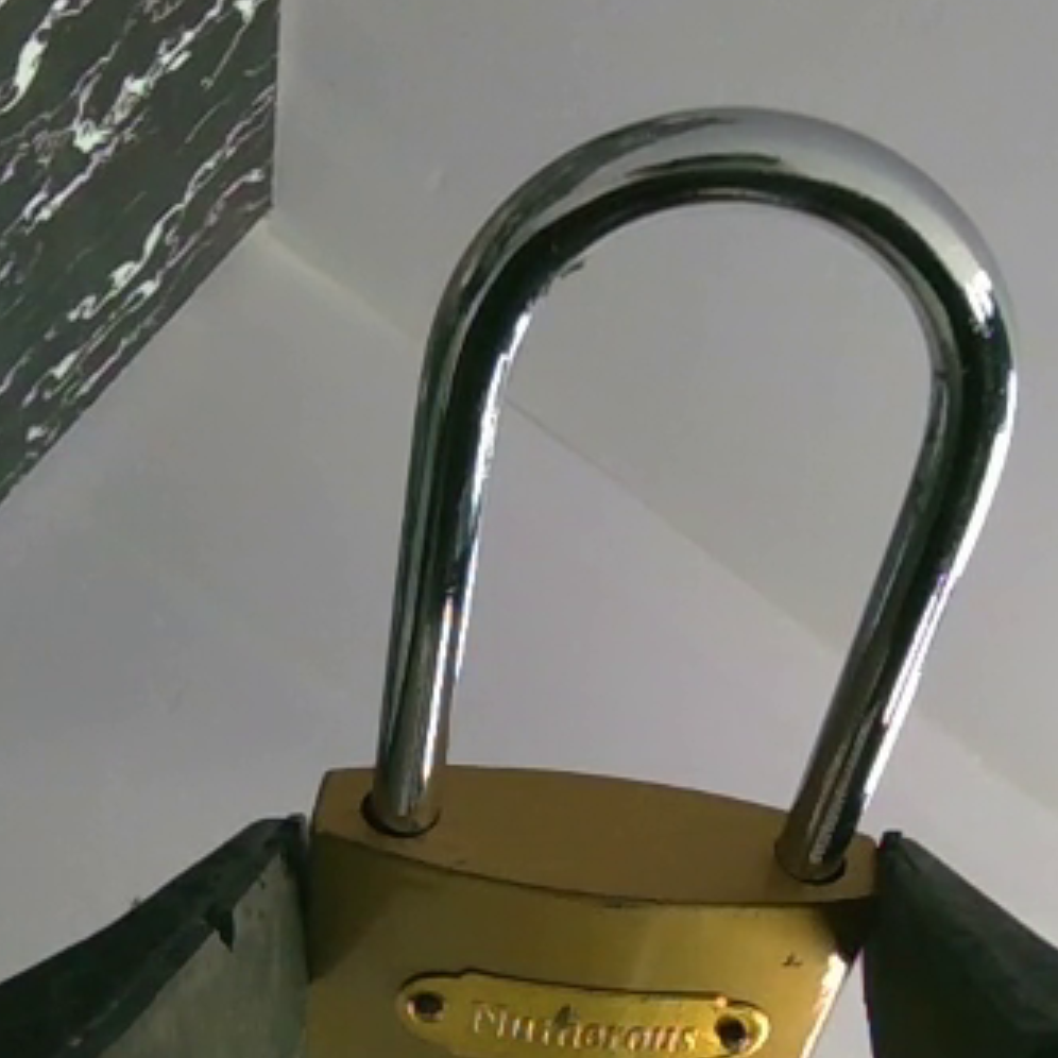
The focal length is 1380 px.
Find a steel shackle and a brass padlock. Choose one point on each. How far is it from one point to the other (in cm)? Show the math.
Steel shackle: pixel (712, 154), depth ≈ 10.1 cm
Brass padlock: pixel (578, 928), depth ≈ 13.3 cm
Difference across the image ≈ 6.3 cm
Depth difference = 13.3 - 10.1 = 3.2 cm
Distance = √(difference across the image² + depth difference²) = √(6.3² + 3.2²) = 7.1 cm
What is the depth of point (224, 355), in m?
0.924
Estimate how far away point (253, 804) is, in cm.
86.6
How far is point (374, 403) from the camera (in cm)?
94.5
